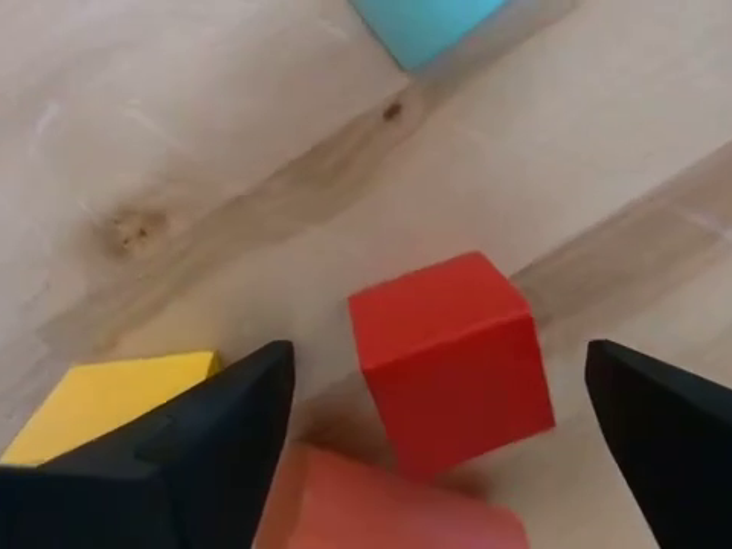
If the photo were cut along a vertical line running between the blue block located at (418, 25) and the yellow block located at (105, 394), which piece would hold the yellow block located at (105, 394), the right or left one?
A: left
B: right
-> A
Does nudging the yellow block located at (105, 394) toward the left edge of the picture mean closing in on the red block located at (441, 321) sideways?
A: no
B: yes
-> A
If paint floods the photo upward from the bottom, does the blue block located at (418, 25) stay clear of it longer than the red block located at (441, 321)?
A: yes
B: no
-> A
